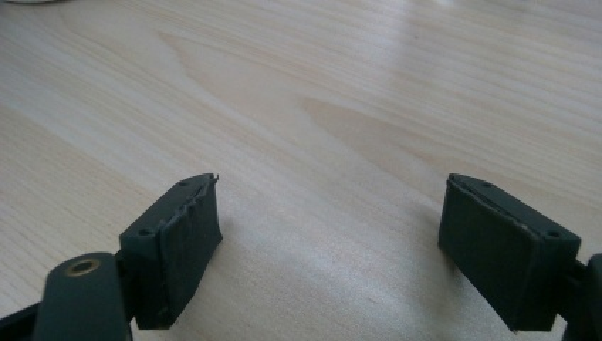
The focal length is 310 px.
(1) Which sits further from the lens, pixel column 572, row 272 or pixel column 61, row 240?
Solution: pixel column 61, row 240
(2) what is distance of pixel column 283, row 276 to the camera
(Unit: meters) Leave out the unit.
Solution: 0.104
(3) What's the spatial distance between pixel column 411, row 293 and pixel column 283, row 276 (meters)? Leave out the unit.
Solution: 0.043
(4) How much farther than pixel column 411, row 293 is pixel column 347, row 56 from the camera (meters)? Leave out the unit.
Solution: 0.052
(5) Between pixel column 61, row 240 and pixel column 572, row 272, how far is it (meters)? Leave out the unit.
Solution: 0.148
(6) closer to camera: pixel column 435, row 323 or pixel column 281, row 114?
Solution: pixel column 435, row 323
